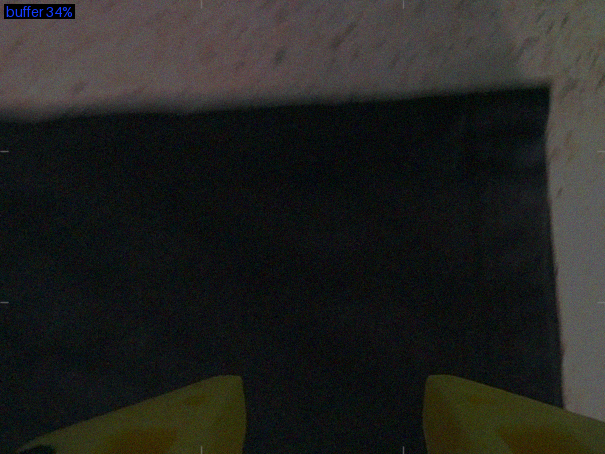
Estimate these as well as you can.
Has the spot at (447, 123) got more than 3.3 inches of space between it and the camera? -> Yep.
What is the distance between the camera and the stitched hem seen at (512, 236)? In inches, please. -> 6.2 inches.
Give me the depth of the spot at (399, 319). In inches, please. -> 6.3 inches.
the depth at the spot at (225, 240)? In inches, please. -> 6.4 inches.
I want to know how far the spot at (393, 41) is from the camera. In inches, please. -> 6.1 inches.
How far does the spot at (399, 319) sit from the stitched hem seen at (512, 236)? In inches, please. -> 1.9 inches.
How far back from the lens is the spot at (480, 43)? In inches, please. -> 6.0 inches.
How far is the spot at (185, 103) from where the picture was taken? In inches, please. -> 6.3 inches.
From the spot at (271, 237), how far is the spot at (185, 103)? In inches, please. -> 2.2 inches.
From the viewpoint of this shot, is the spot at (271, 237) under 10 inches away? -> Yep.
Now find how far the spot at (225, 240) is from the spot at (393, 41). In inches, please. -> 3.5 inches.
